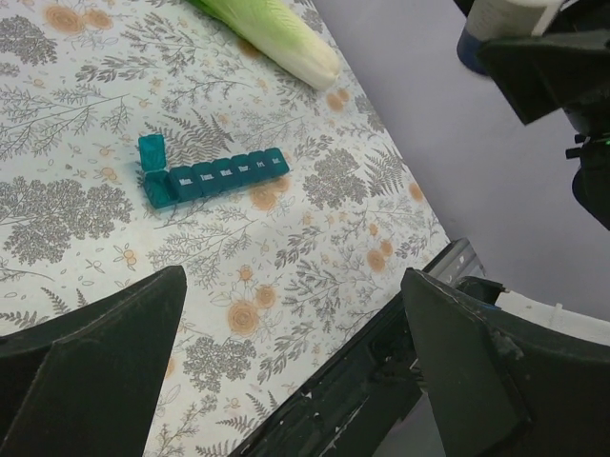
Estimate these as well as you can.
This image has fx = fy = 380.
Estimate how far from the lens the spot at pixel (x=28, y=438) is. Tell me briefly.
Looking through the camera, the spot at pixel (x=28, y=438) is about 6.7 centimeters away.
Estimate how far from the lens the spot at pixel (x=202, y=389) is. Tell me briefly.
Looking through the camera, the spot at pixel (x=202, y=389) is about 38.5 centimeters away.
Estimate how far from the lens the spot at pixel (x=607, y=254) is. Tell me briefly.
Looking through the camera, the spot at pixel (x=607, y=254) is about 62.3 centimeters away.
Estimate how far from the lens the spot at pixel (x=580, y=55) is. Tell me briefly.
Looking through the camera, the spot at pixel (x=580, y=55) is about 23.6 centimeters away.
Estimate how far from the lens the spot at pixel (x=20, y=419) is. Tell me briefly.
Looking through the camera, the spot at pixel (x=20, y=419) is about 6.3 centimeters away.
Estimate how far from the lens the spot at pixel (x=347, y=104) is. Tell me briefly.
Looking through the camera, the spot at pixel (x=347, y=104) is about 71.4 centimeters away.
